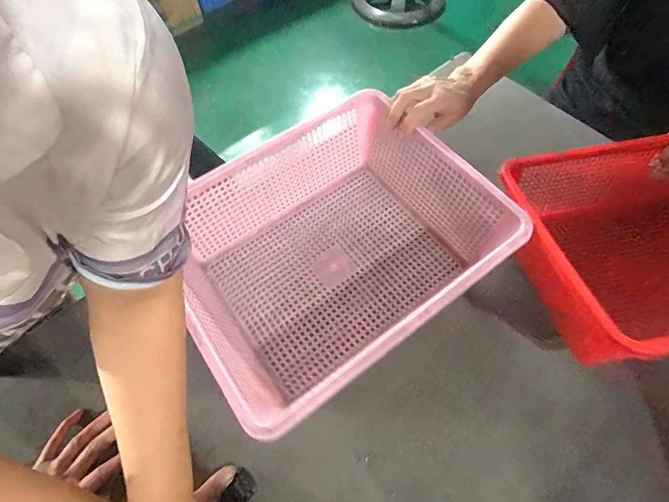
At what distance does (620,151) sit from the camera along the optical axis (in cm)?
49.2

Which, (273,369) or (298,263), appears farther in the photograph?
(298,263)

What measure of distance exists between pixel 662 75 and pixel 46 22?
3.450 ft

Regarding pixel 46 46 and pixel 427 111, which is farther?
pixel 427 111

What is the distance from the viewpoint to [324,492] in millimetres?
410

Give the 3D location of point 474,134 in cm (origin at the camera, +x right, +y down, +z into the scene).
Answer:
(32.1, -26.9, 83.1)

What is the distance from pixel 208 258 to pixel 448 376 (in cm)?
37.7

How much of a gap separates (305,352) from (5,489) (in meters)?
0.30

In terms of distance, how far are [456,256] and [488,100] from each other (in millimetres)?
413

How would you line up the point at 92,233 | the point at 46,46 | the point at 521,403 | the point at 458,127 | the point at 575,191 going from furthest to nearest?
the point at 458,127, the point at 575,191, the point at 521,403, the point at 92,233, the point at 46,46

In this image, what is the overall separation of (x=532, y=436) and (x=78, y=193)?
50.9 cm

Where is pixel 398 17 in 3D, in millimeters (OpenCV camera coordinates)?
(329, -1199, 1853)

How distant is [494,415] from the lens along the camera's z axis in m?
0.45

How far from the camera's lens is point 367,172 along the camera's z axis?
2.014 feet

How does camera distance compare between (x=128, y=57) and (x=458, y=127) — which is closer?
(x=128, y=57)

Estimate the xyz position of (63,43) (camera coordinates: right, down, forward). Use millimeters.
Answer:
(-107, -82, 143)

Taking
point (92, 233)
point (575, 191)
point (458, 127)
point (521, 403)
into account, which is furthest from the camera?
point (458, 127)

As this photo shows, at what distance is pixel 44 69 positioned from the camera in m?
0.14

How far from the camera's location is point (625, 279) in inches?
21.59

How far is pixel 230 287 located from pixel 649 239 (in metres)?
0.62

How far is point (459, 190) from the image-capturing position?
0.48 meters

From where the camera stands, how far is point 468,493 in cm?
40.2

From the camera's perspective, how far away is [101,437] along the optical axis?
427 mm
